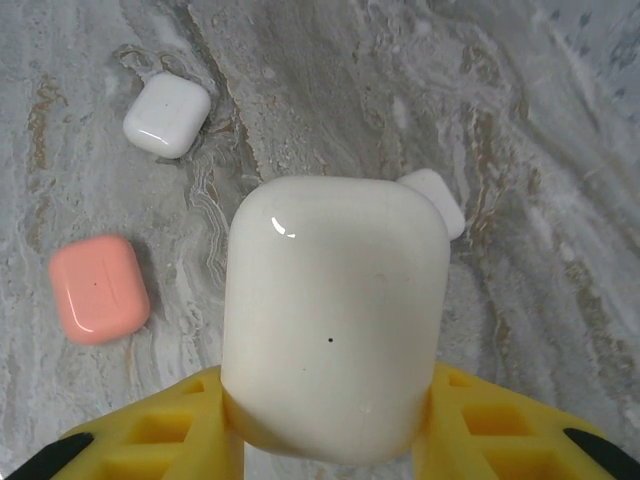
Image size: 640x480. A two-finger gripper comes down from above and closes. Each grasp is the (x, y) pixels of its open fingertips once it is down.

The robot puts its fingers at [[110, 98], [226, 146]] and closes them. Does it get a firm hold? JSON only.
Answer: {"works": true}

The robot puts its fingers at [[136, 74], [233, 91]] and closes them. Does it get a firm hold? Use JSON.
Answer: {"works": false, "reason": "slips"}

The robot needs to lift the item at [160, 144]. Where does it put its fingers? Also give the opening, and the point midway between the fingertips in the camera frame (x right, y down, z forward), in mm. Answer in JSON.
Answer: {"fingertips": [[124, 102], [214, 139]], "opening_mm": 65, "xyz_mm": [-106, -82, 271]}

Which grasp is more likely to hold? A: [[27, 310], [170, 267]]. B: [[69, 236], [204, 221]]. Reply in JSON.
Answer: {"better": "A", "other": "slips"}

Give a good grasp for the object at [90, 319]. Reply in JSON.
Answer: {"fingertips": [[39, 310], [162, 273]]}

